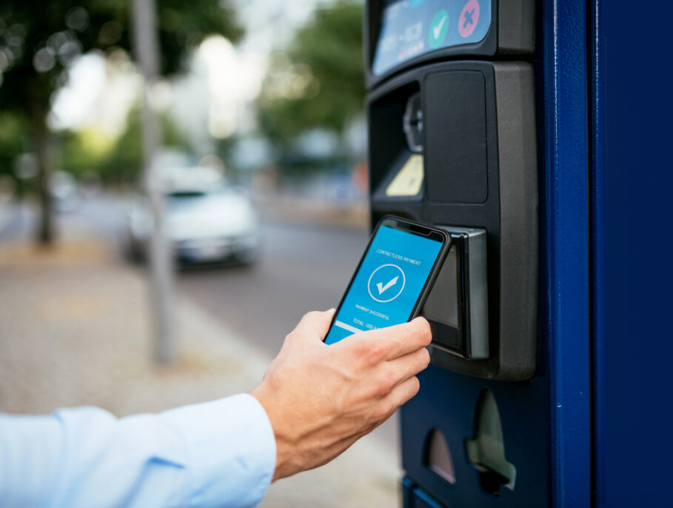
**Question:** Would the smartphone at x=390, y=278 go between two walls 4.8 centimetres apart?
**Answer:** No

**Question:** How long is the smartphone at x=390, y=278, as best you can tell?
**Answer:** ~14.6 centimetres

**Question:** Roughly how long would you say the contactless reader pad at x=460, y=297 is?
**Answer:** ~12.3 centimetres

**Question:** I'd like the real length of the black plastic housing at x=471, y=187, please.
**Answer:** ~31.5 centimetres

